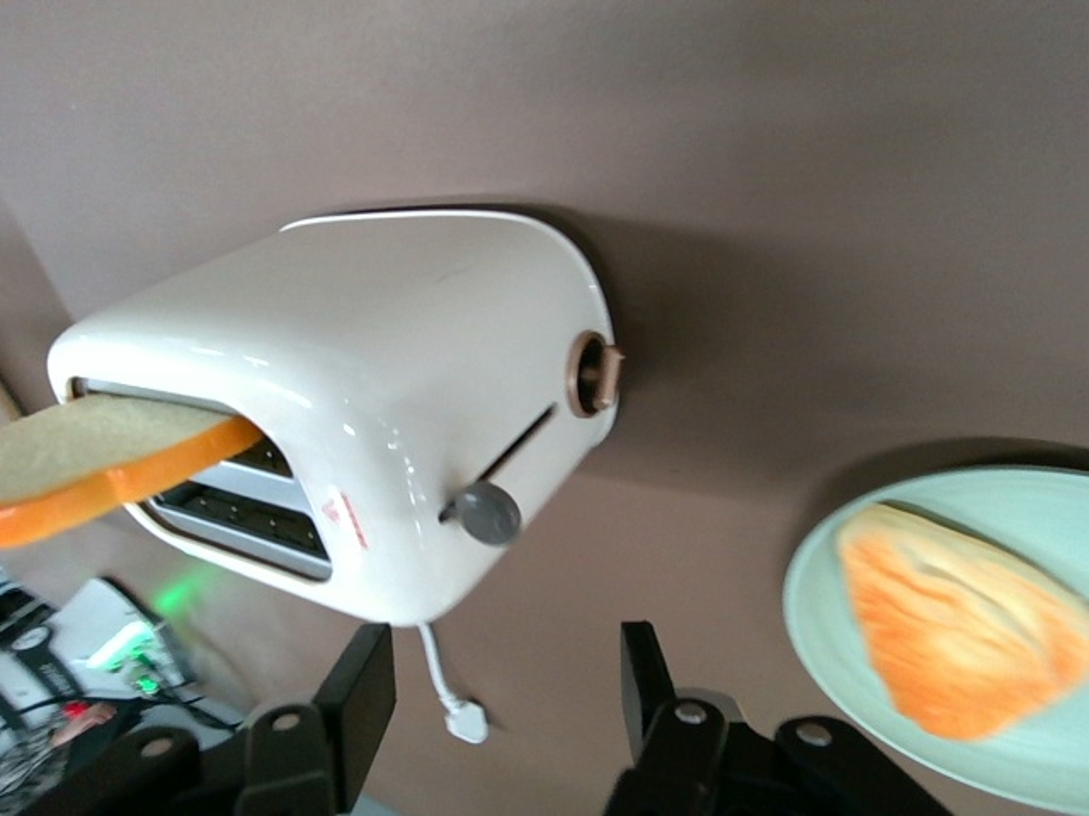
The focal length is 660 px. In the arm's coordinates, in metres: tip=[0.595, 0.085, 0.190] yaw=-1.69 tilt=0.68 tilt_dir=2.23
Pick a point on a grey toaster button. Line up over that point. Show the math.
Grey toaster button: at (487, 512)
Going straight down, the gripper lands at: (744, 318)
Error right in the image ~ -0.040 m
Error up in the image ~ -0.015 m
Image right, in the arm's axes = (cos(yaw), sin(yaw)) = (cos(-1.69), sin(-1.69)) = (-0.119, -0.993)
Image up, in the arm's axes = (-sin(yaw), cos(yaw)) = (0.993, -0.119)
Move = error right * image right + error up * image up = -0.040 * (-0.119, -0.993) + (-0.015) * (0.993, -0.119) = (-0.010, 0.042) m
Goal = tip + move = (0.595, 0.085) + (-0.010, 0.042) = (0.585, 0.127) m
Distance to move = sqrt((-0.010)**2 + 0.042**2) = 0.043 m
Already lined up (within 0.02 m)? 0.043 >= 0.02, so no
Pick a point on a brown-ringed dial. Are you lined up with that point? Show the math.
Brown-ringed dial: at (594, 374)
Going straight down, the gripper lands at: (744, 318)
Error right in the image ~ -0.050 m
Error up in the image ~ -0.017 m
Image right, in the arm's axes = (cos(yaw), sin(yaw)) = (cos(-1.69), sin(-1.69)) = (-0.119, -0.993)
Image up, in the arm's axes = (-sin(yaw), cos(yaw)) = (0.993, -0.119)
Move = error right * image right + error up * image up = -0.050 * (-0.119, -0.993) + (-0.017) * (0.993, -0.119) = (-0.011, 0.052) m
Goal = tip + move = (0.595, 0.085) + (-0.011, 0.052) = (0.584, 0.137) m
Distance to move = sqrt((-0.011)**2 + 0.052**2) = 0.053 m
Lined up (within 0.02 m)? 0.053 >= 0.02, so no
